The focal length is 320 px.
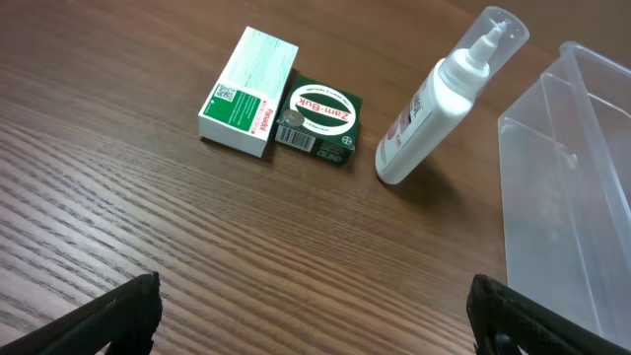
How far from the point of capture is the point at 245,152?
0.814 ft

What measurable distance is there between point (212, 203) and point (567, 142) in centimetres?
27.4

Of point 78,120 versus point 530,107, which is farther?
point 530,107

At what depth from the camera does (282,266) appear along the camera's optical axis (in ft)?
0.69

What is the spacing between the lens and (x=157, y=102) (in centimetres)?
24.9

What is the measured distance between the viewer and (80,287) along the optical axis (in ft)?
0.56

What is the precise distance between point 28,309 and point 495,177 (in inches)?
14.70

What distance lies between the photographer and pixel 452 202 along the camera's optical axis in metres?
0.29

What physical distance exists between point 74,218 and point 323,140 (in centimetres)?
17.0

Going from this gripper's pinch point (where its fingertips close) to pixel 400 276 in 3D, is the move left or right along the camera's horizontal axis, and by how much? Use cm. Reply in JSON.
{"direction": "right", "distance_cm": 6.3}

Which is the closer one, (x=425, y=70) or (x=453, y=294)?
(x=453, y=294)

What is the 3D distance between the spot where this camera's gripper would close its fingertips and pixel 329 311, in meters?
0.12

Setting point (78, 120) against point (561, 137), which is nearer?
point (78, 120)

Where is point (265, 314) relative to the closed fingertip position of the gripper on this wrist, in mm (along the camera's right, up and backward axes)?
(-29, -48, -98)

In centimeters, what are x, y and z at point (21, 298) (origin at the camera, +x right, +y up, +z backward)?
(-15.1, -6.2, -16.2)

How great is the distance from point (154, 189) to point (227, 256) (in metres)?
0.07

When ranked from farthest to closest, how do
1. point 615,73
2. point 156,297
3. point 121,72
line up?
point 615,73
point 121,72
point 156,297

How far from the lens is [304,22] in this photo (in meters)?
0.37

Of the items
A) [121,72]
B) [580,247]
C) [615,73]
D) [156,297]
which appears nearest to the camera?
[156,297]

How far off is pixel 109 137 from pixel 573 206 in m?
0.33

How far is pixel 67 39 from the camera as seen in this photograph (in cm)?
25.5

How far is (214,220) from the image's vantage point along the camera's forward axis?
214 mm

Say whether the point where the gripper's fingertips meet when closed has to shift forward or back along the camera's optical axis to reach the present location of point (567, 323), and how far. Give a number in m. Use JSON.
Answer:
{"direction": "back", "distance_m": 0.031}

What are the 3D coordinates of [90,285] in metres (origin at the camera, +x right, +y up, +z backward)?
(-0.124, -0.059, -0.174)

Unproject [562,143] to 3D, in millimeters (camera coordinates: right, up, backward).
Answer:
(198, 28, -254)

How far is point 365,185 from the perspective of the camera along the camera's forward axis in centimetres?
26.7

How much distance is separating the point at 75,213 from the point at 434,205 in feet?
0.86
